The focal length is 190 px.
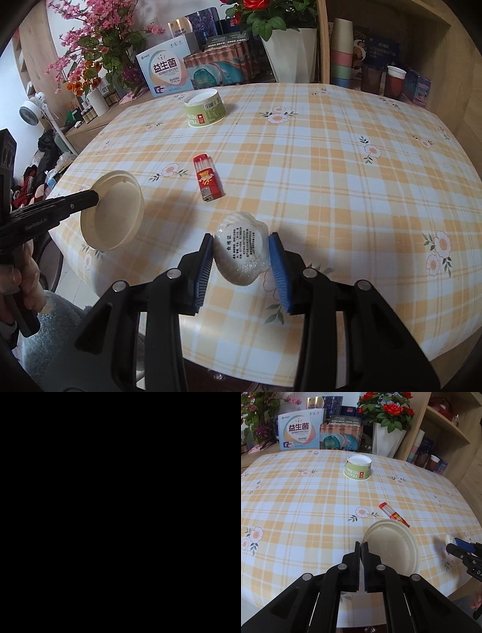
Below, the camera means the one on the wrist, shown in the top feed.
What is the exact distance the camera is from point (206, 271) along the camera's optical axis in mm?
89

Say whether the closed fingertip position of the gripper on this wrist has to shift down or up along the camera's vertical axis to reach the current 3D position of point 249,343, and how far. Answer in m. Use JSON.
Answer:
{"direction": "down", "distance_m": 0.092}

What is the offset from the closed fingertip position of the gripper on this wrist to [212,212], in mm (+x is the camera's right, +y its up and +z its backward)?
(-36, 15, -86)

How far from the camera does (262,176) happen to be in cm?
23.6

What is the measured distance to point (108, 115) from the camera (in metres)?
0.848

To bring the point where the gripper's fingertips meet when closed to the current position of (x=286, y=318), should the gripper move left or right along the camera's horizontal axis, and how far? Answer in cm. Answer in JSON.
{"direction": "right", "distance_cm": 3.7}

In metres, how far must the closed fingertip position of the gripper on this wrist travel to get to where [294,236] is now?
0.071

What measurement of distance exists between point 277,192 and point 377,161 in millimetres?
165

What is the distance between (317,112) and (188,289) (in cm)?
36.1

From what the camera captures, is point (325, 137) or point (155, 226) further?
point (325, 137)

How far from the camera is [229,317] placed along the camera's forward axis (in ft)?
0.454

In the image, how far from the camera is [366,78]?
15.45 inches

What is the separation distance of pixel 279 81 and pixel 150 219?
52.5cm

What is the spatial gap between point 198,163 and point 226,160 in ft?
0.136

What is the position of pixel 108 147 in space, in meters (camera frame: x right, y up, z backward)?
(-0.374, 0.127, -0.411)

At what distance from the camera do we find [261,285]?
0.503 ft

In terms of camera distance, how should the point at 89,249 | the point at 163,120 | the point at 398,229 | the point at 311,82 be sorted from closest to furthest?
the point at 398,229, the point at 89,249, the point at 163,120, the point at 311,82

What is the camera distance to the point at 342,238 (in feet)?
0.541

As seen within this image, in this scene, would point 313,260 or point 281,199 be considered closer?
point 313,260

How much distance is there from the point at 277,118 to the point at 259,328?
12.72 inches

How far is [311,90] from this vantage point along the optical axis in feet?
1.290

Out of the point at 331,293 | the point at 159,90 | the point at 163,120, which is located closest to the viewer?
the point at 331,293

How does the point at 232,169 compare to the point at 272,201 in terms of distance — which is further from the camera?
the point at 232,169

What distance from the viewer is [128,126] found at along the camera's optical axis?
46.6 cm

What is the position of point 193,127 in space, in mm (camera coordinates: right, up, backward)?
(-97, 135, -355)

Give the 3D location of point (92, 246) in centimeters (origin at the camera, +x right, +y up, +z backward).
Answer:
(-15.9, -5.7, -14.4)

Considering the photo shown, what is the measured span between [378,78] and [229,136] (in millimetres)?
513
